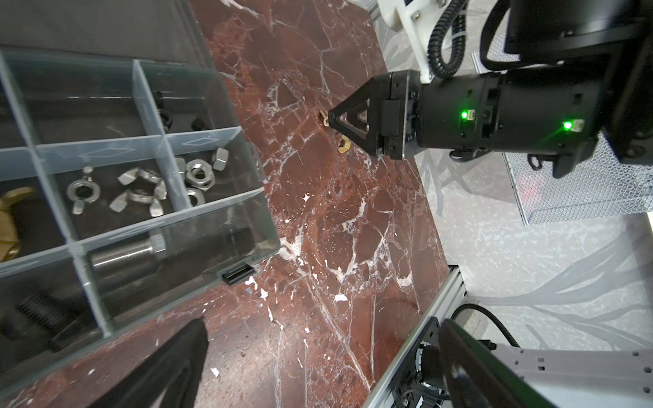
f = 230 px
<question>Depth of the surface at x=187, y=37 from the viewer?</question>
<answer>11.1in</answer>
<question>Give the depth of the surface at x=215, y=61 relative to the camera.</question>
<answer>11.9in</answer>
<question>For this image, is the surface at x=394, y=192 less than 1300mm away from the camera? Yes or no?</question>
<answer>yes</answer>
